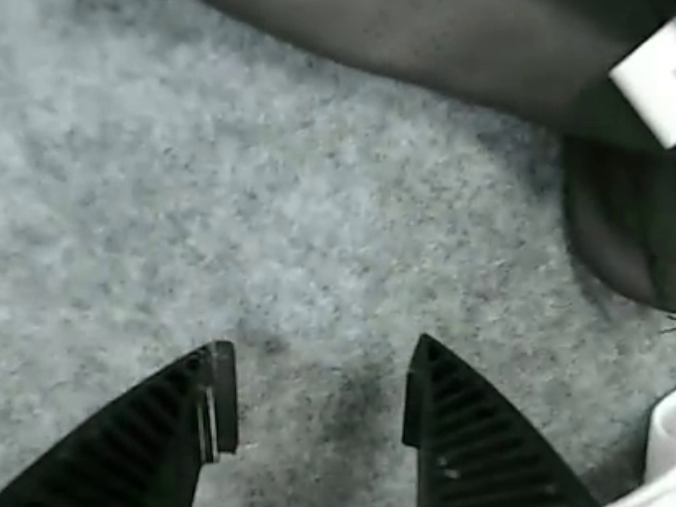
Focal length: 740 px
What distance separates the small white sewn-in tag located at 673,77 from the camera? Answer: About 10.7cm.
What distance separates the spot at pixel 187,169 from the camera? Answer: About 11.8cm.
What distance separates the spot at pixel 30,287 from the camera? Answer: About 11.7cm.
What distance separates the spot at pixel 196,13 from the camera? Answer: About 11.2cm.
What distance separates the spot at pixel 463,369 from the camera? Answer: About 11.7cm.
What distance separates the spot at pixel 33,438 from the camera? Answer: About 12.4cm.
